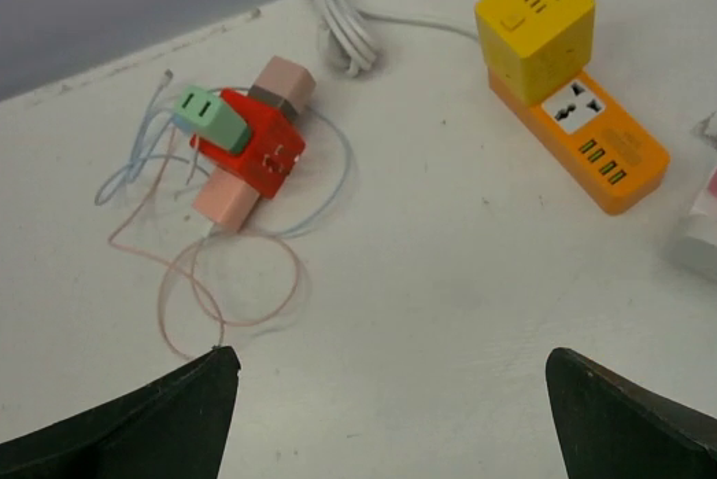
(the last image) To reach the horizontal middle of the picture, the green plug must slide right.
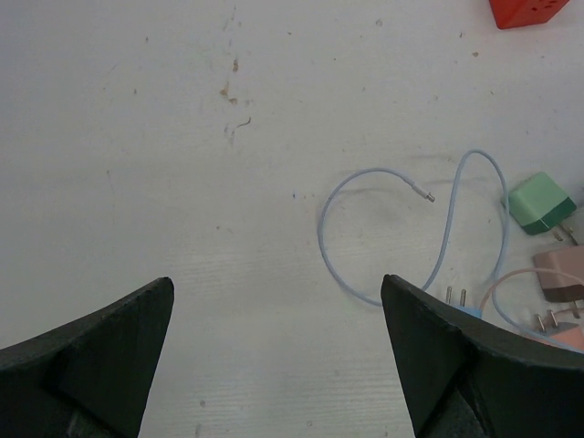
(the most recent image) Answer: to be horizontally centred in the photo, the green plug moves left.
